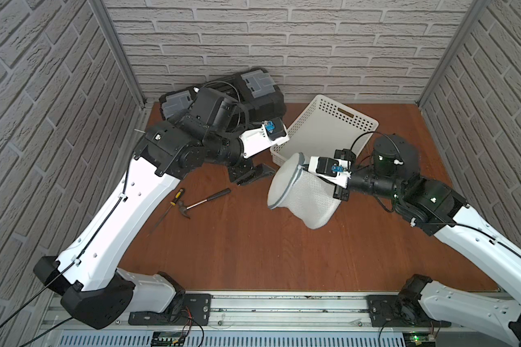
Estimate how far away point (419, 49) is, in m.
1.08
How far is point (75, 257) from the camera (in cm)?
38.5
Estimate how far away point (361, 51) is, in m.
1.08
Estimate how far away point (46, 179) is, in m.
0.73
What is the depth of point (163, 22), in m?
1.00
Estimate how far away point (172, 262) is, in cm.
83.9
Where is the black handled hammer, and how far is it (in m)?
(182, 207), 0.925 m
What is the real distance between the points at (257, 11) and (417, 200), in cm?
75.1
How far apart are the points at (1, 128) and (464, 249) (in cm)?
88.4
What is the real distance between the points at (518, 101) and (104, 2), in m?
1.24
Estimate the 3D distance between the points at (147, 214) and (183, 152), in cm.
10.3
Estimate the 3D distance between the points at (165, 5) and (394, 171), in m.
0.85
